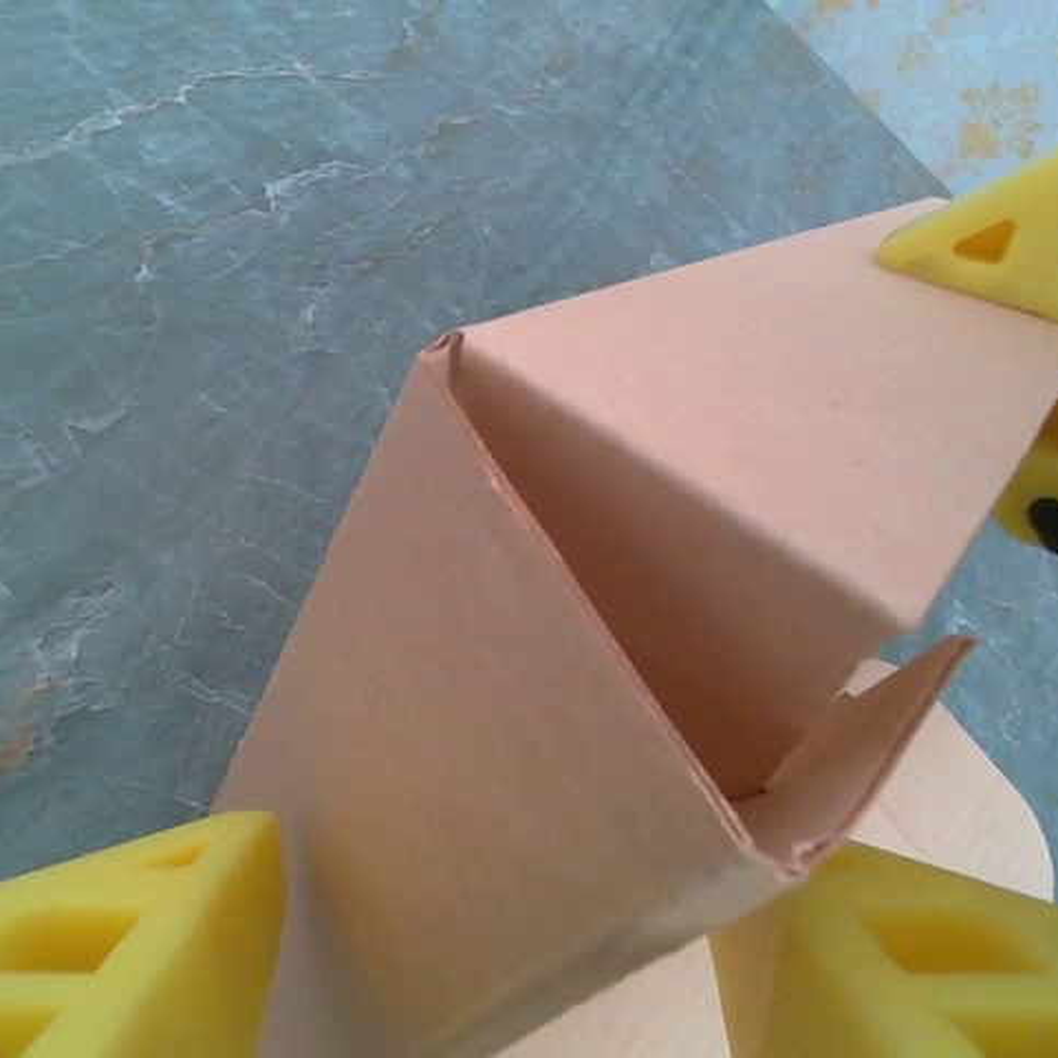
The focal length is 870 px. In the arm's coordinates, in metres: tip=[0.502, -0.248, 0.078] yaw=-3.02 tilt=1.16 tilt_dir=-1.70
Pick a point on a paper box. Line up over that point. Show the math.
Paper box: at (558, 737)
Going straight down, the gripper lands at: (306, 956)
Gap right in the picture ≈ -0.010 m (measured in the arm's xy plane; from this camera angle, the point appears right of the landing spot)
Gap up in the picture ≈ -0.001 m
Picture right, in the arm's axes = (cos(yaw), sin(yaw)) = (cos(-3.02), sin(-3.02)) = (-0.993, -0.121)
Picture up, in the arm's axes = (-sin(yaw), cos(yaw)) = (0.121, -0.993)
Move = gap right · picture right + gap up · picture up = -0.010 · (-0.993, -0.121) + (-0.001) · (0.121, -0.993) = (0.010, 0.002) m
Target = tip + move = (0.502, -0.248) + (0.010, 0.002) = (0.512, -0.246) m
Length of the move = √(0.010² + 0.002²) = 0.010 m
Lined up before the move (within 0.02 m)? 0.010 < 0.02, so yes
